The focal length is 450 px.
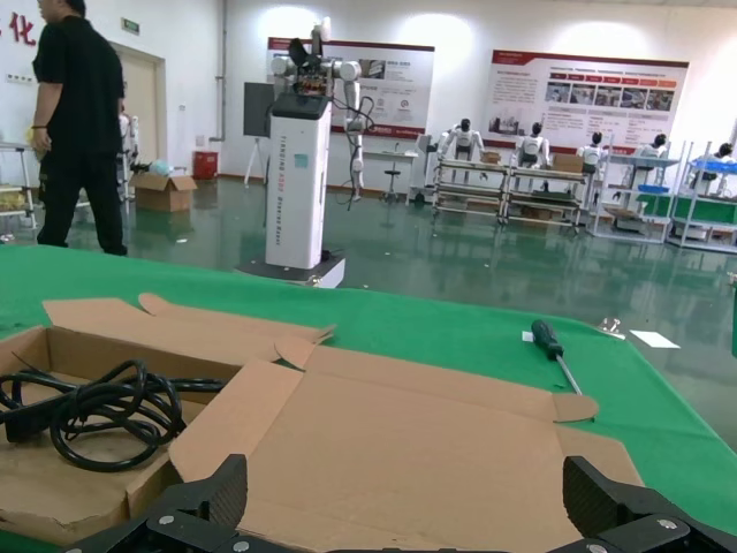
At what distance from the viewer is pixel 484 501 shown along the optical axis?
307mm

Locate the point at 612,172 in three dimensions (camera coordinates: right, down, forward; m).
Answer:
(3.217, -1.429, 5.978)

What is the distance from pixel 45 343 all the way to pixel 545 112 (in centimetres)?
674.2

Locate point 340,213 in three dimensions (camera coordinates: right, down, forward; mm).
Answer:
(-382, -815, 5621)

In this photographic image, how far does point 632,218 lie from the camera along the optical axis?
580.0 cm

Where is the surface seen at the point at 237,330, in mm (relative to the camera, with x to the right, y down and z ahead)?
(-182, 69, 617)

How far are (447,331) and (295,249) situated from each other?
200.1cm

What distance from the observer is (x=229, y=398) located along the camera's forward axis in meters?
0.357

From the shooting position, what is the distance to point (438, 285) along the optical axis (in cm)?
353.4

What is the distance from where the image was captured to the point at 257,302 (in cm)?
73.4

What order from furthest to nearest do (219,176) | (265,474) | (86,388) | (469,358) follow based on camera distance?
(219,176), (469,358), (86,388), (265,474)

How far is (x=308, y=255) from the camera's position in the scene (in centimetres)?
260.0

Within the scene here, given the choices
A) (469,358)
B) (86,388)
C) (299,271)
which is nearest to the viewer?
(86,388)

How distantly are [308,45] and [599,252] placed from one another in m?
3.905

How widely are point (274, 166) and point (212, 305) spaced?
75.93 inches

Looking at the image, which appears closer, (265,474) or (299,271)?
(265,474)

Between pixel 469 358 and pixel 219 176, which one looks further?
pixel 219 176

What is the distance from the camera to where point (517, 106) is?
6.198m

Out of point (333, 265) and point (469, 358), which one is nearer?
point (469, 358)

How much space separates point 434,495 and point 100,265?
77.0 centimetres

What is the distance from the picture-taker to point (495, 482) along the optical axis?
32.6 cm

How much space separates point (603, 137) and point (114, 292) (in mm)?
6764

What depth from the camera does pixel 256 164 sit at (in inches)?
270.71
